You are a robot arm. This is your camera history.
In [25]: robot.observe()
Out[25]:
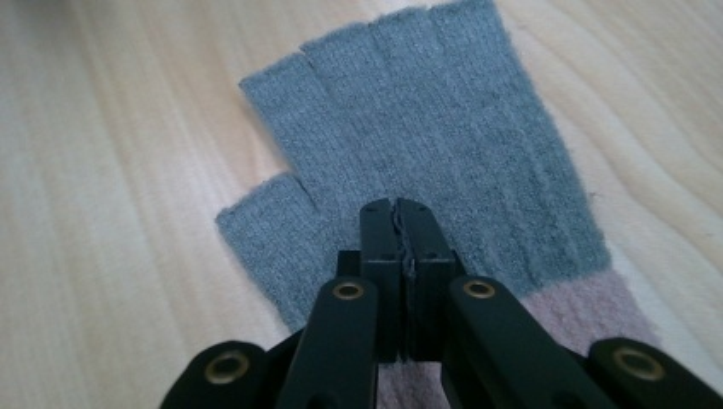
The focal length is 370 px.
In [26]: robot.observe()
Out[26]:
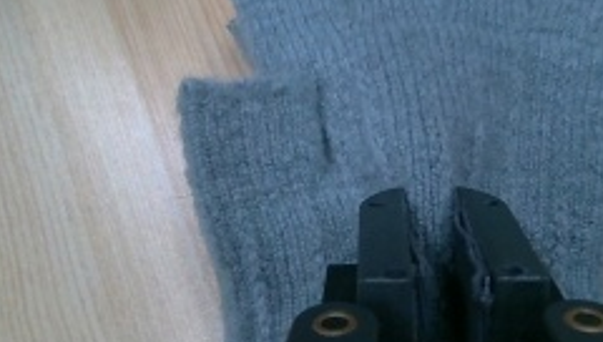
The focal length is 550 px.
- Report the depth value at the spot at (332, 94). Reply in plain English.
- About 13.0 centimetres.
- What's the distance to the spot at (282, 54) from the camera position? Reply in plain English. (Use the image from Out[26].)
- The spot at (282, 54) sits about 13.8 centimetres away.
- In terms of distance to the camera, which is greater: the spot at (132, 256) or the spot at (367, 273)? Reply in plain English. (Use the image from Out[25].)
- The spot at (132, 256), by depth.
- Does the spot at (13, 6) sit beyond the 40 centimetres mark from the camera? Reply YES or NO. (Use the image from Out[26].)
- NO
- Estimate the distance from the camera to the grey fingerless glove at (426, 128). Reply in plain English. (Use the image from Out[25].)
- Around 11.6 centimetres.
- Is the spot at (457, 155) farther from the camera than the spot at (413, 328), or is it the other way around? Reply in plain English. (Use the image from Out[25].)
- The farther one is the spot at (457, 155).
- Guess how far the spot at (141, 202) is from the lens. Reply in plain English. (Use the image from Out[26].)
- I'd estimate 16.3 centimetres.
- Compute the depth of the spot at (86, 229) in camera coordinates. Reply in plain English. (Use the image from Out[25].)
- The camera is 12.3 centimetres from the spot at (86, 229).
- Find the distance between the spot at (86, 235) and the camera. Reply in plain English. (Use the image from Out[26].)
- Estimated at 16.4 centimetres.
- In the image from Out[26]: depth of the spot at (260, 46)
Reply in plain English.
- Roughly 14.2 centimetres from the viewpoint.
